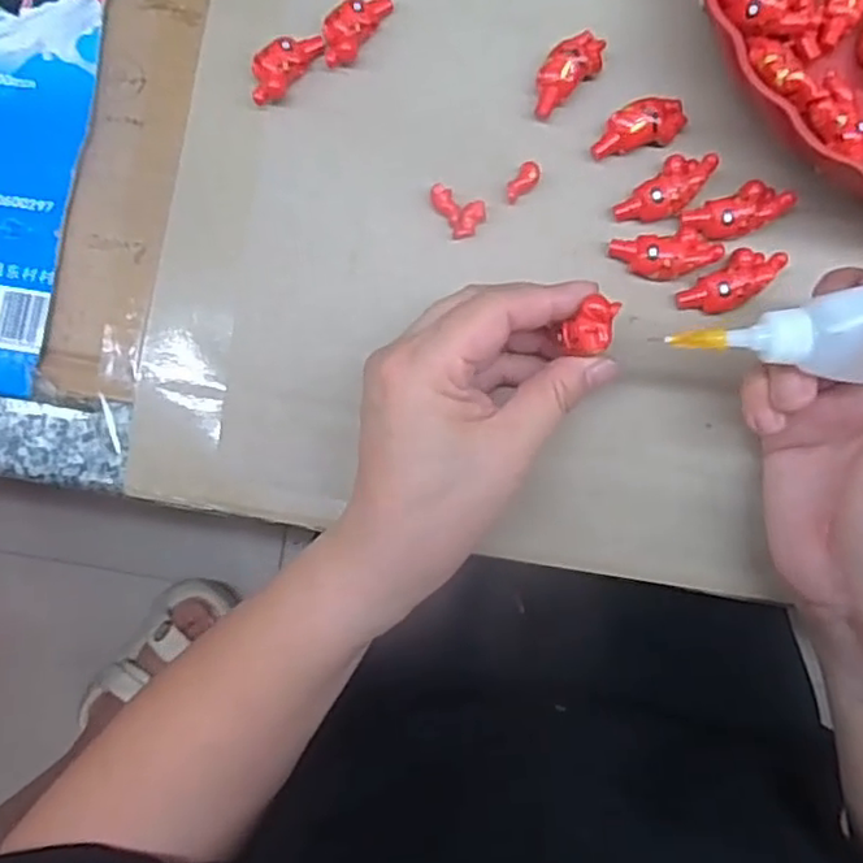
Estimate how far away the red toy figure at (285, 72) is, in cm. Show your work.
Endpoints: (319, 35), (257, 104)
Physical size ~ 3.9 cm
Apparent size = sqrt((319 - 257)**2 + (104 - 35)**2) = 93 px
Focal length ~ 780 px
Depth = focal length * physical size / apparent size = 780 * 3.9 / 93 = 32.7 cm
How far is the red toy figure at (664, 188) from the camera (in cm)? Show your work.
Endpoints: (633, 221), (710, 153)
Physical size ~ 4.2 cm
Apparent size = sqrt((710 - 633)**2 + (221 - 153)**2) = 103 px
Depth = focal length * physical size / apparent size = 780 * 4.2 / 103 = 31.8 cm
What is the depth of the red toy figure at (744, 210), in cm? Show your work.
Endpoints: (680, 227), (795, 196)
Physical size ~ 4.9 cm
Apparent size = sqrt((795 - 680)**2 + (227 - 196)**2) = 119 px
Depth = focal length * physical size / apparent size = 780 * 4.9 / 119 = 32.1 cm
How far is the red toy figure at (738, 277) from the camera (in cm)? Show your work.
Endpoints: (675, 305), (788, 257)
Physical size ~ 4.9 cm
Apparent size = sqrt((788 - 675)**2 + (305 - 257)**2) = 123 px
Depth = focal length * physical size / apparent size = 780 * 4.9 / 123 = 31.1 cm
